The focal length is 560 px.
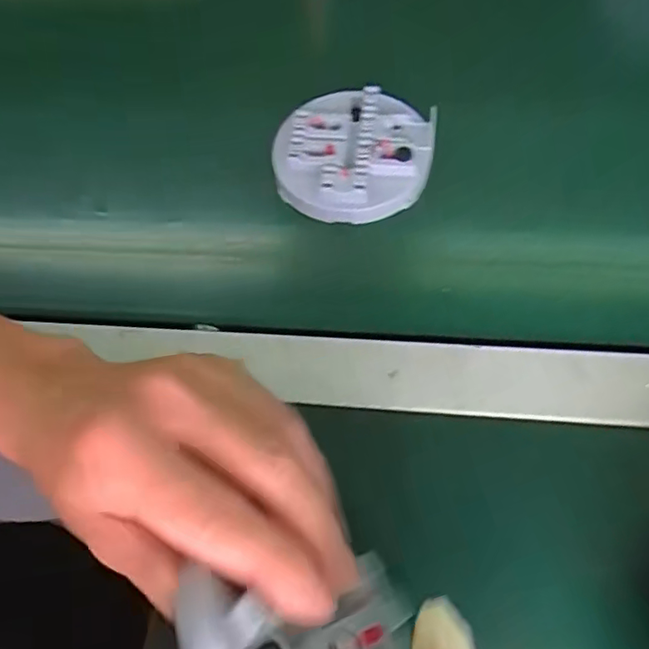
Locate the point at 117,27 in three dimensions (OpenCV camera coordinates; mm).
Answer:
(-238, -343, 649)

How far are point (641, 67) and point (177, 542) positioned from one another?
0.94m

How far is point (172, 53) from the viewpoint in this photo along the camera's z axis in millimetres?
724

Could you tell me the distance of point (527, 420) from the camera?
11.32 inches

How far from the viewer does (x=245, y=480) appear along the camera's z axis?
187mm

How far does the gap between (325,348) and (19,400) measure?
0.15 m

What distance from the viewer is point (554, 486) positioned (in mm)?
263

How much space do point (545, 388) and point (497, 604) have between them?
0.11 metres

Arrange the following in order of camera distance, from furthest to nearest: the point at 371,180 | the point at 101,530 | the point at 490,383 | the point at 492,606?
the point at 371,180 > the point at 490,383 > the point at 492,606 > the point at 101,530

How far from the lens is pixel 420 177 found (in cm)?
36.2

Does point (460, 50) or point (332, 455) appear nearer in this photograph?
point (332, 455)

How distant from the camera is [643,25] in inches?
30.77

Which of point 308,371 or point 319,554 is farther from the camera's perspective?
point 308,371

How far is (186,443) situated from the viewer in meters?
0.19

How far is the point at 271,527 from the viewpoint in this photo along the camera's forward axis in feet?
0.60

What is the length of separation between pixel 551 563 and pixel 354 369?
13.1 cm

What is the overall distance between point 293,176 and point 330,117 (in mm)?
55

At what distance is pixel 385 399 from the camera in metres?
0.30

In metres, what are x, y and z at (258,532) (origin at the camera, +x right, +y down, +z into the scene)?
(-0.021, 0.067, 0.181)

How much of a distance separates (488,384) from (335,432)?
84mm

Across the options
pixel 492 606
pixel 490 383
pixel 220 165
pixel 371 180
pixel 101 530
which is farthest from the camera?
pixel 220 165

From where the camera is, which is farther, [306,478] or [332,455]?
[332,455]

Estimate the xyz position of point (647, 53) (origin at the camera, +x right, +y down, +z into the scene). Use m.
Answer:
(0.466, -0.390, 0.813)
